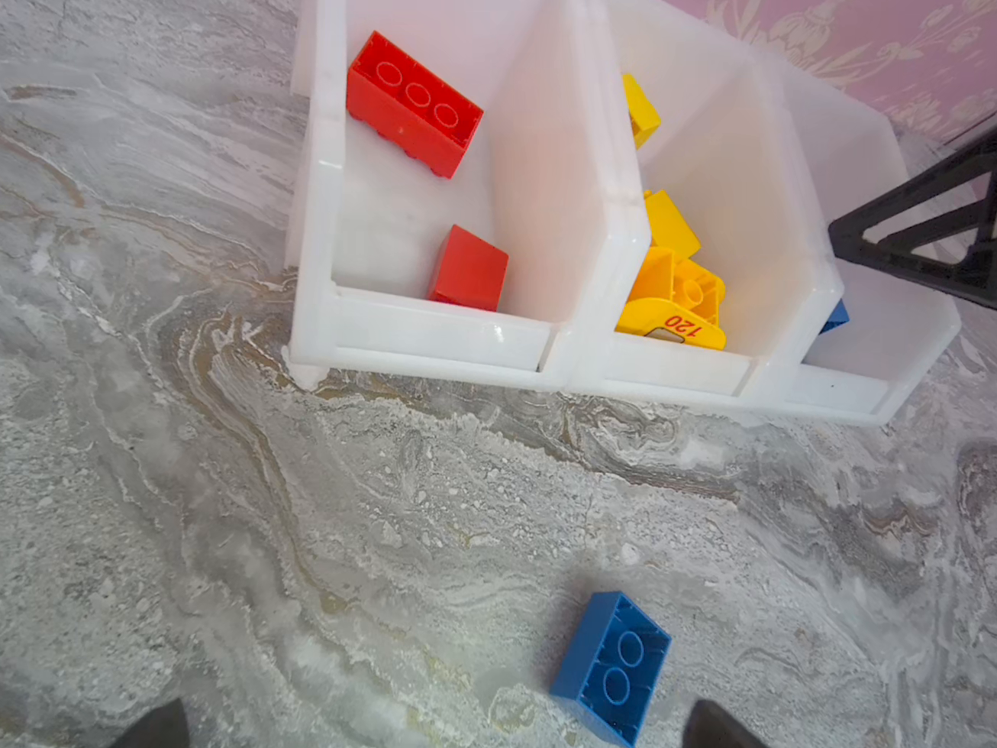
<question>Swiping on a touchscreen showing this image from the blue brick located at 606,678 straight over to the long red lego located at 418,111, would the swipe go right or left?</question>
<answer>Left</answer>
<question>Looking from the camera, should the label 'the long red lego located at 418,111 is on the right of the blue brick located at 606,678' be rejected?</question>
<answer>Yes</answer>
<question>Working up from the photo's lower edge, would the long red lego located at 418,111 be met sooner than the blue brick located at 606,678?</question>
<answer>No</answer>
<question>If you swept your eyes down from the top edge of the picture, which of the long red lego located at 418,111 or the blue brick located at 606,678 would you come to first?</question>
<answer>The long red lego</answer>
